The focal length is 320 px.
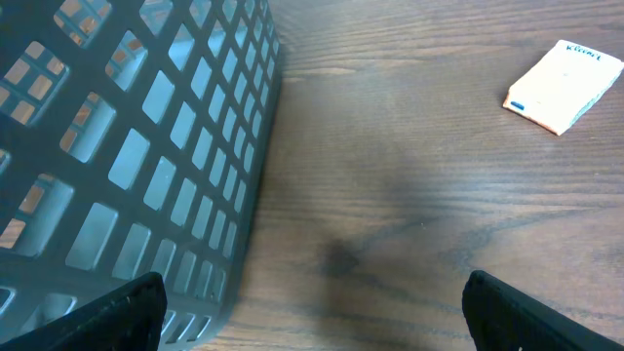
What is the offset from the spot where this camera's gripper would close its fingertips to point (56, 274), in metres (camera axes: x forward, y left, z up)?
(0.006, 0.082, 0.002)

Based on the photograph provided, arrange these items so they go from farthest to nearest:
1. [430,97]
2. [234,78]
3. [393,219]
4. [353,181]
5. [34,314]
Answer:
[430,97] > [353,181] > [393,219] > [234,78] > [34,314]

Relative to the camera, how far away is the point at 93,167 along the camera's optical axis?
4.53 inches

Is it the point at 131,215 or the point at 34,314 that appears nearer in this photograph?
the point at 34,314

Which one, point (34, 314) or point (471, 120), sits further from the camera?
point (471, 120)

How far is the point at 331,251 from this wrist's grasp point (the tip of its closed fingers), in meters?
0.168

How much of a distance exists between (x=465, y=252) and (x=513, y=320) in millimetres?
180

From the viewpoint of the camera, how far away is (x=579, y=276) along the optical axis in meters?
0.212

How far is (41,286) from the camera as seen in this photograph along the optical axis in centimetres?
9.7

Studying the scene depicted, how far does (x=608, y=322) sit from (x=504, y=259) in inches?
2.52

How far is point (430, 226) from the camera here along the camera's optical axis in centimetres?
25.1

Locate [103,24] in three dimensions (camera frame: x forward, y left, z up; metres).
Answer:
(0.118, 0.080, 0.057)

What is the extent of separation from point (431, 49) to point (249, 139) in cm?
22.7

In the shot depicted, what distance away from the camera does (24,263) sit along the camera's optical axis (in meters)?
0.092

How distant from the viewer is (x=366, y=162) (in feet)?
0.960

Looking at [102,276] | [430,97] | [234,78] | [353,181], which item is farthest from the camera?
[430,97]

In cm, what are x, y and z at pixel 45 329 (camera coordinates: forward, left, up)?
(6.2, 5.3, -3.0)

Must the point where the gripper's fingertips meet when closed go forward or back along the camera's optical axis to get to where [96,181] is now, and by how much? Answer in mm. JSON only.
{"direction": "forward", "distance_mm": 21}

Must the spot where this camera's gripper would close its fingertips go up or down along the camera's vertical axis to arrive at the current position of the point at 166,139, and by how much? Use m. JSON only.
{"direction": "up", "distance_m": 0.052}

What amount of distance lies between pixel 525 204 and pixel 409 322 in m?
0.127

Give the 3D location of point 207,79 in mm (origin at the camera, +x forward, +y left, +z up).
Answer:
(192, 65, 59)

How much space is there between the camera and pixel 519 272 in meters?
0.221

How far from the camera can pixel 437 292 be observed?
22.8 centimetres

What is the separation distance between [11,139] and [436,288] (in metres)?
0.242

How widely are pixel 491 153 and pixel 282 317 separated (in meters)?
0.219

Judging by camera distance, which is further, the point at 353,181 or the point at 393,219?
the point at 353,181

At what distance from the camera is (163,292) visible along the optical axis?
0.316 feet
